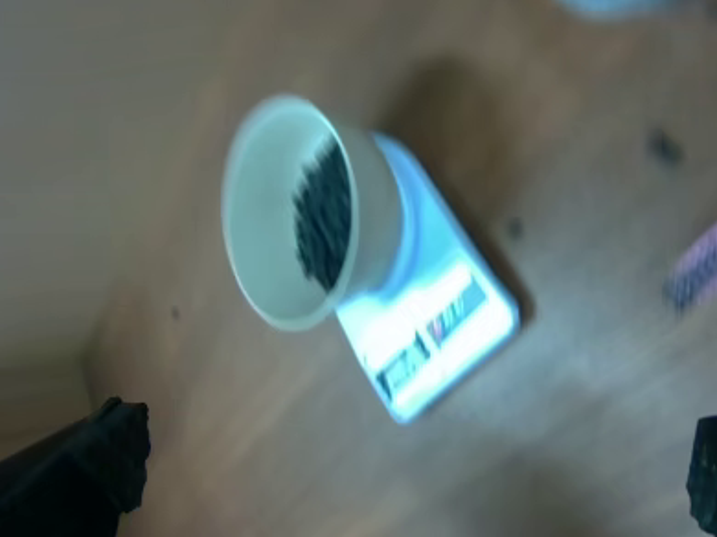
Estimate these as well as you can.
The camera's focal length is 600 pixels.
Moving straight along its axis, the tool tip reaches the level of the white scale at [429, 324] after 12.2 inches.
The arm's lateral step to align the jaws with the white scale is 0.2 inches to the right.
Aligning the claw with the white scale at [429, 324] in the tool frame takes 0.2 inches to the right and 7.4 inches down.
